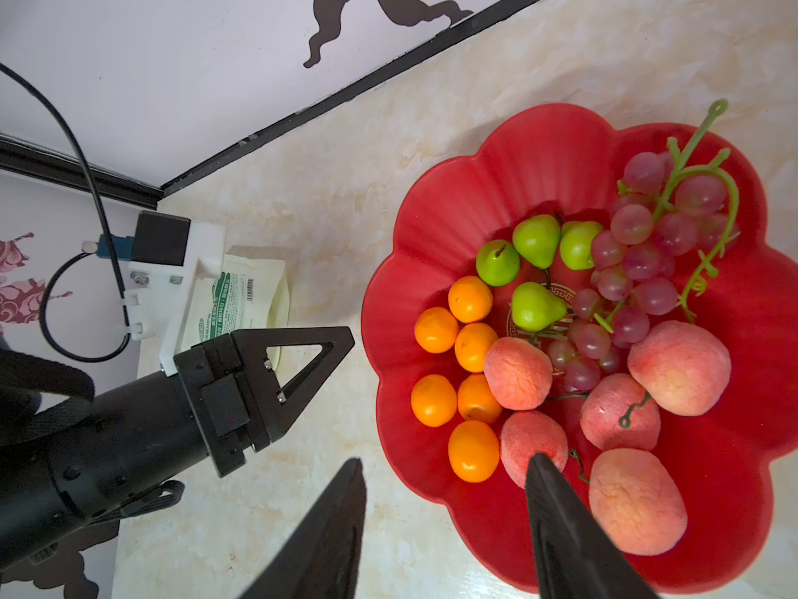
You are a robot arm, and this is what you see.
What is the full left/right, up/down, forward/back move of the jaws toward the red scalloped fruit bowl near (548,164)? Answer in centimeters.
Right by 7.1 cm; up by 4.8 cm; forward by 17.4 cm
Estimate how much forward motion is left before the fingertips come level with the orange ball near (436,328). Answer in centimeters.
Around 14.4 cm
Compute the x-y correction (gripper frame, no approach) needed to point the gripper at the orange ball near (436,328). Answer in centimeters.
Left by 0.4 cm; down by 5.3 cm
